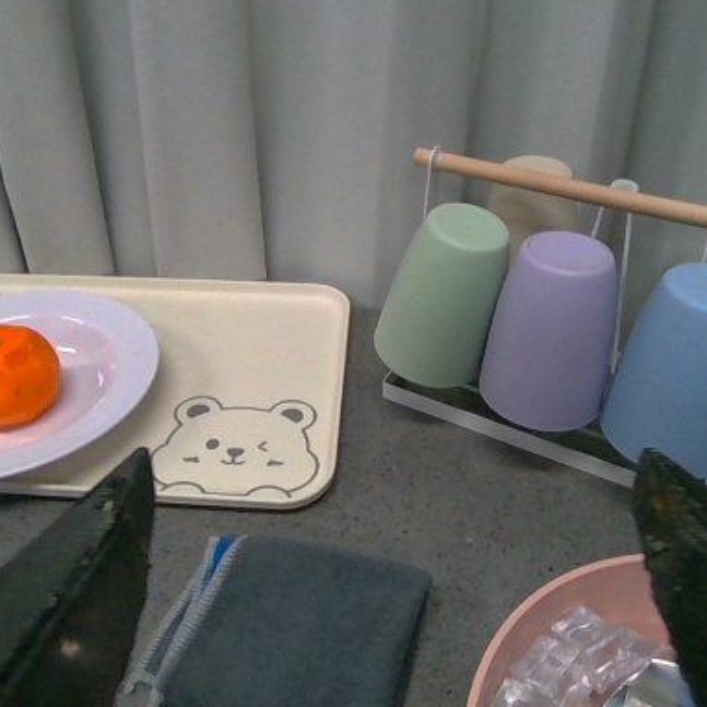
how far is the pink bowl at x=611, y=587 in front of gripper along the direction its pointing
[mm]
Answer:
Around 132 mm
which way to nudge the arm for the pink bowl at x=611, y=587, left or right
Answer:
Right
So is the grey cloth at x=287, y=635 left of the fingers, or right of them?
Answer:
Left
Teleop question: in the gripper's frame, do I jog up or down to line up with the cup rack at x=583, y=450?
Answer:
Down
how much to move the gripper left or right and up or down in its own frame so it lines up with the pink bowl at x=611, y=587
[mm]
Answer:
115 mm right / 190 mm down
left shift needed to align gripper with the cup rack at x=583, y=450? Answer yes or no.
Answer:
No
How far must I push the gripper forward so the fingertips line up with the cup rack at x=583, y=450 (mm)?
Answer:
Around 299 mm
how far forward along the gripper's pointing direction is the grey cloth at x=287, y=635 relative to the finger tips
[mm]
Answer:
Around 158 mm
